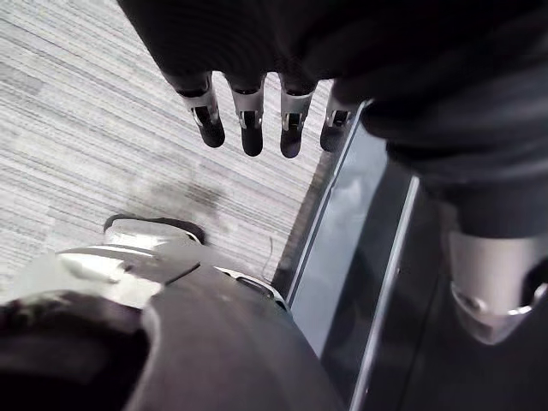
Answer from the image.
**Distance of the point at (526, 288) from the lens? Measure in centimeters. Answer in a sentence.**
Seen from the camera, the point at (526, 288) lies at a depth of 8.1 cm.

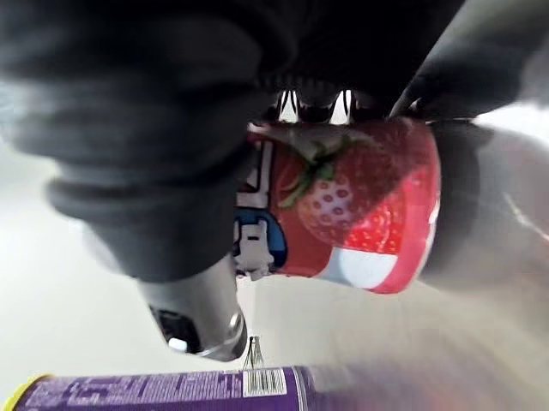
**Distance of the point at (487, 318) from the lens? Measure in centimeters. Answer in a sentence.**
Seen from the camera, the point at (487, 318) lies at a depth of 8.7 cm.

